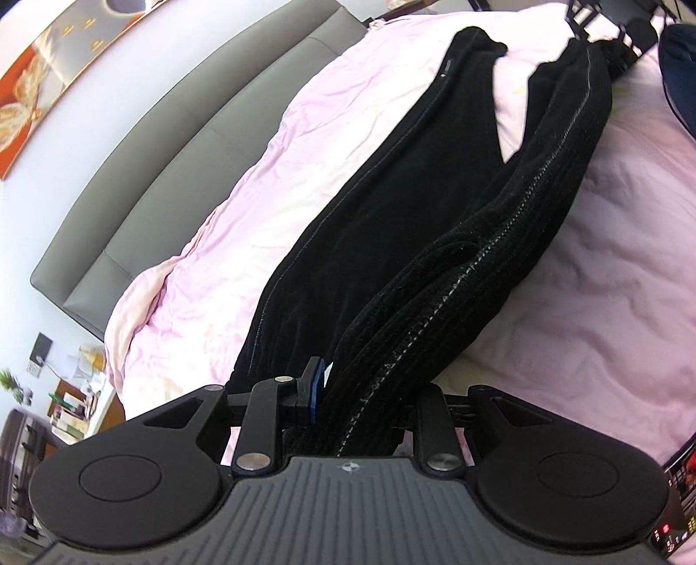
In the real scene, pixel (x=623, y=367) and pixel (x=557, y=332) are separated by 0.066 metres, point to point.
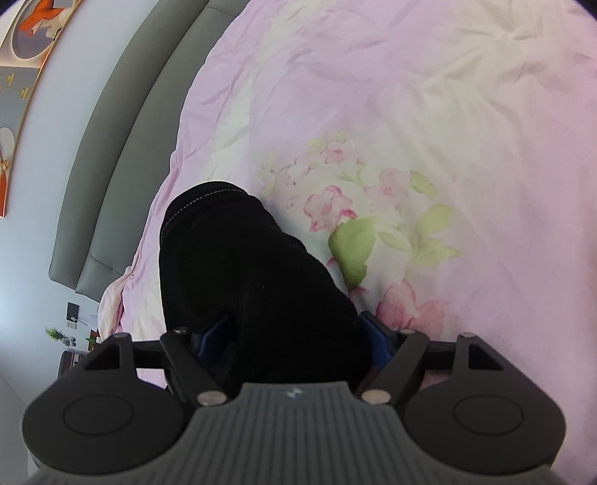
In the real scene, pixel (x=471, y=249) and pixel (x=75, y=306) are separated by 1.963 metres, point to point.
